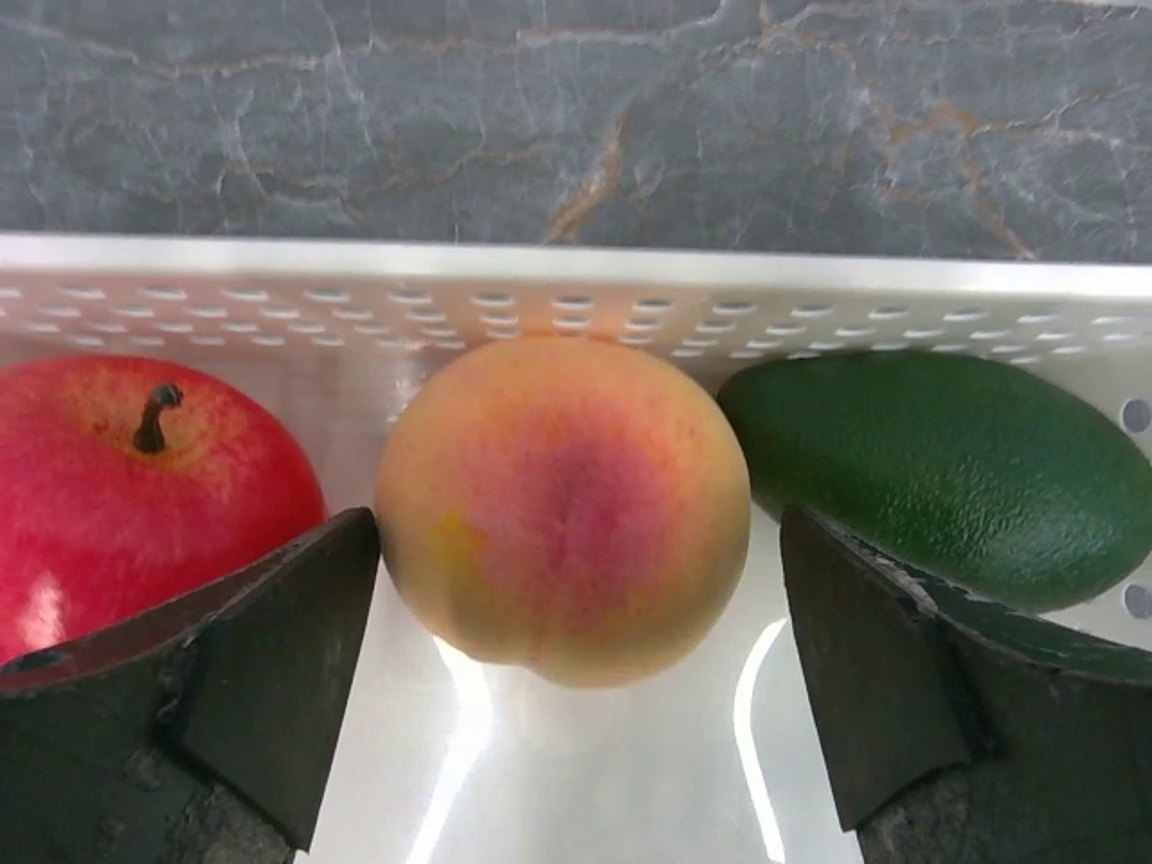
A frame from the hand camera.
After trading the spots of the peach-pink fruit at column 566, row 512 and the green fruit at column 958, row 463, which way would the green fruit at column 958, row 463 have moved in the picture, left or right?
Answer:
Left.
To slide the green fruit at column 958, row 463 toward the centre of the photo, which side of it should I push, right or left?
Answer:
Right.
